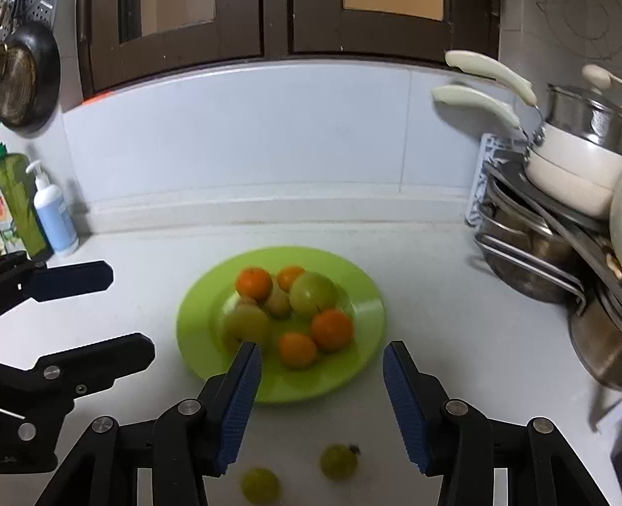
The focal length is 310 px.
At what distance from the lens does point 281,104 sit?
0.407 m

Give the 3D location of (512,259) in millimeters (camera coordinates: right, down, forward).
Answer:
(231, 5, 300)

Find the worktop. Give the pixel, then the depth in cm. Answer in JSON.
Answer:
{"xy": [443, 321], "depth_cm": 32.0}

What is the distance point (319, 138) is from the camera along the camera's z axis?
0.437 metres

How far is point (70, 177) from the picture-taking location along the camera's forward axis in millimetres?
450

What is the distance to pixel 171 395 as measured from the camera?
0.821 feet

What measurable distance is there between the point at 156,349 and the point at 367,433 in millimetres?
233

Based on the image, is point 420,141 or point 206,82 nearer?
point 206,82

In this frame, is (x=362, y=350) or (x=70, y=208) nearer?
(x=362, y=350)

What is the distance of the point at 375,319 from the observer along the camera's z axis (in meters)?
0.303

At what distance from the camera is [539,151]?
0.968 ft

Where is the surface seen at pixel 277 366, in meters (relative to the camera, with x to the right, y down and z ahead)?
(-0.031, 0.105, 0.272)

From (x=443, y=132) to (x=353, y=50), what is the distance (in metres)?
0.193

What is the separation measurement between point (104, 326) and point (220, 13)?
1.607 feet

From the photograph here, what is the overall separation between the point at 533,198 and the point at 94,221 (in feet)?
2.344

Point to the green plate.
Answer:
(358,316)

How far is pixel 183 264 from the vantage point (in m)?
0.418

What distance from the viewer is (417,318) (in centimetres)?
32.7

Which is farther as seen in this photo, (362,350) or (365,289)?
(365,289)
